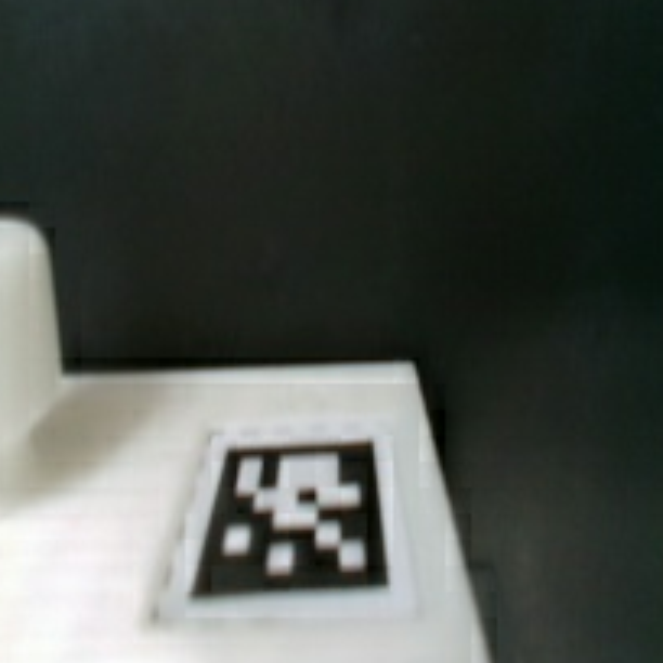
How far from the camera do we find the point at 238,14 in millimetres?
82

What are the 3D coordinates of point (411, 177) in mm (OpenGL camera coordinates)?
(13, 15, -86)

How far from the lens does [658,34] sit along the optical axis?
0.082 m

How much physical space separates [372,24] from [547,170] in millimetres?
32

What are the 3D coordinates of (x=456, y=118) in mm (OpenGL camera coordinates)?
(21, 20, -84)

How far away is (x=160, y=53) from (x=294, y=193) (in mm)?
24

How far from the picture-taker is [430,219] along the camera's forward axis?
8.7cm

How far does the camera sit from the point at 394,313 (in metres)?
0.090

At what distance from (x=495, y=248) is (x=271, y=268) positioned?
0.127 feet

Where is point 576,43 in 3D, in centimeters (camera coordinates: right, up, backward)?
(4.0, 2.6, -8.2)

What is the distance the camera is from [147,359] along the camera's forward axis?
0.303 feet

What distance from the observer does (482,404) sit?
0.093 m

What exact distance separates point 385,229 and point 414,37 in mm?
18

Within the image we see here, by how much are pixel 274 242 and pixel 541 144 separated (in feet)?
0.150

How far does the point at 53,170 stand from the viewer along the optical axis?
0.284 feet

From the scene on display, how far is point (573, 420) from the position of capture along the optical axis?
93mm

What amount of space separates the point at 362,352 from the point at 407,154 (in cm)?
2.1

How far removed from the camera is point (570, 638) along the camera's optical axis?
101 millimetres
